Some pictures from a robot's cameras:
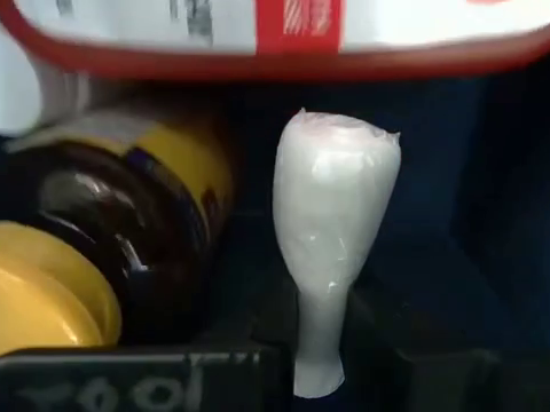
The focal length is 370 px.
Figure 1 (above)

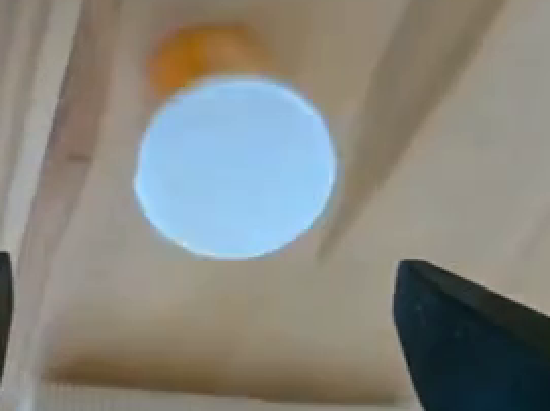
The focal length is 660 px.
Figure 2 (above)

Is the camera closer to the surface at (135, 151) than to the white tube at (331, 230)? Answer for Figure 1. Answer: no
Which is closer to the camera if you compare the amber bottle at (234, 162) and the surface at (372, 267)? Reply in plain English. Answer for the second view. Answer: The nearer to the camera, of the amber bottle at (234, 162) and the surface at (372, 267), is the amber bottle at (234, 162).
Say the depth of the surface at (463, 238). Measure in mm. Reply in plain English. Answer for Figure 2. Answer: From the look of it, the surface at (463, 238) is 258 millimetres from the camera.
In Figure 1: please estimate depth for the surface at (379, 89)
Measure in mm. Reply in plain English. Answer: Looking through the camera, the surface at (379, 89) is about 171 millimetres away.
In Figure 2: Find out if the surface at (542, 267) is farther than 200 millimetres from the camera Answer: yes
